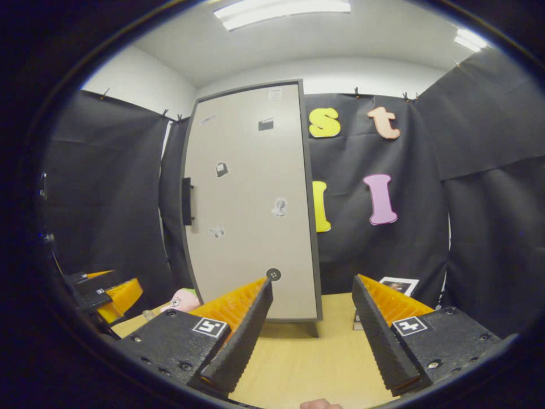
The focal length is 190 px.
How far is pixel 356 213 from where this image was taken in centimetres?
90.9

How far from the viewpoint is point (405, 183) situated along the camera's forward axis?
828mm

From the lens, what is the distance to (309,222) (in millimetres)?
414

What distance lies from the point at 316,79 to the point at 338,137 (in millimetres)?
704

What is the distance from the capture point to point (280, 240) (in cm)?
42.2

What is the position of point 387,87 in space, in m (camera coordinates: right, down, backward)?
(0.827, -1.076, -0.926)

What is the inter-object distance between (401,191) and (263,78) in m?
1.513

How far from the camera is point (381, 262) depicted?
848mm

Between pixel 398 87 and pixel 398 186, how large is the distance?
0.992 m

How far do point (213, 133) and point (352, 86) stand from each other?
1212mm

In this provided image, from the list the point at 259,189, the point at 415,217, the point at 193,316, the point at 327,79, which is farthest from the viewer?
the point at 327,79

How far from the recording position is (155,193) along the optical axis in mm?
949

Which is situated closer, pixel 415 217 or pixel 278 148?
pixel 278 148

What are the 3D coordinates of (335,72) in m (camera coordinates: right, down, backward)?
(0.443, -1.263, -1.067)

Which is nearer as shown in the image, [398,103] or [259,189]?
[259,189]

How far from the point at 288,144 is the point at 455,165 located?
943 millimetres

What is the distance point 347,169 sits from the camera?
95.5cm

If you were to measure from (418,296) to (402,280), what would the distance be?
43.7cm

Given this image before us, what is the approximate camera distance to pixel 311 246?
0.407 metres

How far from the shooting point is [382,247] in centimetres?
85.2

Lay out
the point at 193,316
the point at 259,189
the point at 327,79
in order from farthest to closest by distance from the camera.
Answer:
the point at 327,79
the point at 259,189
the point at 193,316

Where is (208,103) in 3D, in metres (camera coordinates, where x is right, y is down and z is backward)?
(-0.241, -0.389, -0.515)
